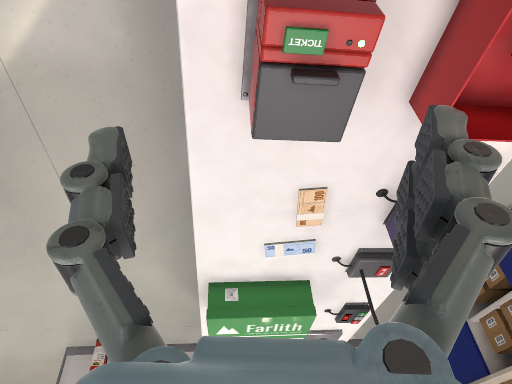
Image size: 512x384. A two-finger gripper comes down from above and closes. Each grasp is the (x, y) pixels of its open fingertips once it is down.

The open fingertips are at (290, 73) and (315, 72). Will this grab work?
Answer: No

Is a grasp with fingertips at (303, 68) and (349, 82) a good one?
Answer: No

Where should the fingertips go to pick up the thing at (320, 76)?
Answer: [[284, 66], [342, 81]]

